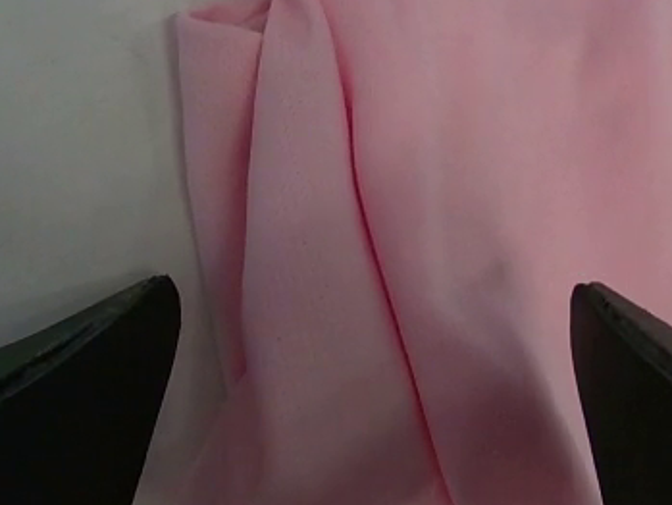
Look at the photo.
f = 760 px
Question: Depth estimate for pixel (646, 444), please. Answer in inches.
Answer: Pixel (646, 444) sits about 4.1 in away.

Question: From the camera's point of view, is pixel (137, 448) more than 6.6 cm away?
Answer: yes

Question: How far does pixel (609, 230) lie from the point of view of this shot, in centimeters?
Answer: 19.8 cm, roughly.

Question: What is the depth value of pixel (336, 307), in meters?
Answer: 0.153 m.

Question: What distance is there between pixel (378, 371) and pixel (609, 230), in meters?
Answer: Approximately 0.083 m.

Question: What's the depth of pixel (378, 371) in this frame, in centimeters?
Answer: Depth: 15.6 cm.

